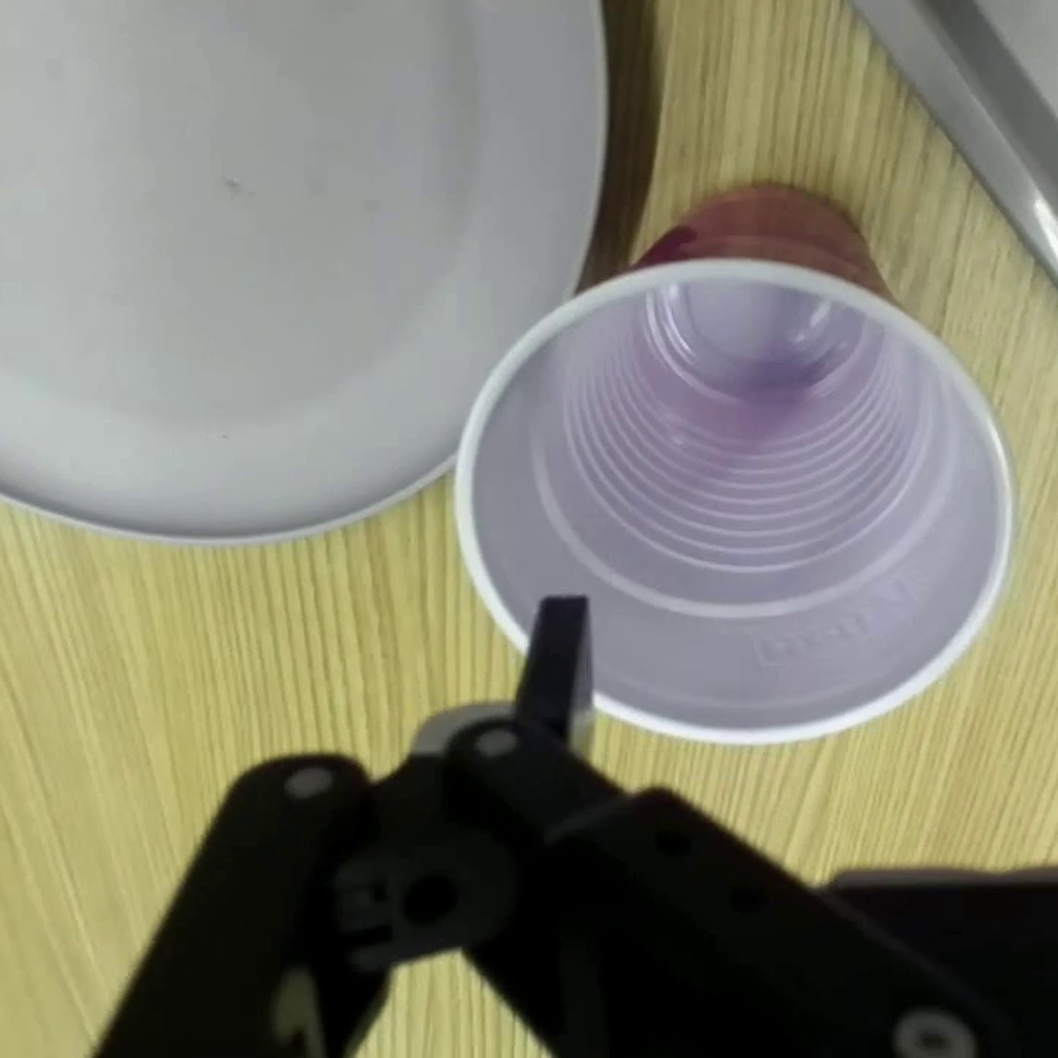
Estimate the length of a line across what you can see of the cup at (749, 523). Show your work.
Physical size: about 8.9 cm
Endpoints: (583, 294), (885, 710)
Size in the image = sqrt((885 - 583)^2 + (710 - 294)^2) = 514 px
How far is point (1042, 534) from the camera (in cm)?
30.0
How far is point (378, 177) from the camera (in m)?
0.272
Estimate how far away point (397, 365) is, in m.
0.297
